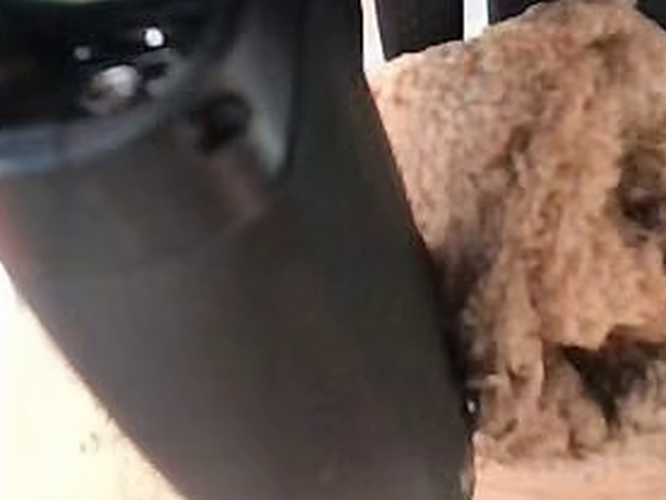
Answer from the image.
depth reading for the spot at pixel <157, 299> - 7cm
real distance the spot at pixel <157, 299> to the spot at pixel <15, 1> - 3cm
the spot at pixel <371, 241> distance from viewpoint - 7cm
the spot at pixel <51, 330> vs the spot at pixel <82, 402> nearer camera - the spot at pixel <51, 330>
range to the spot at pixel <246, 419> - 8cm
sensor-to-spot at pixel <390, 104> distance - 9cm
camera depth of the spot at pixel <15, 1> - 6cm
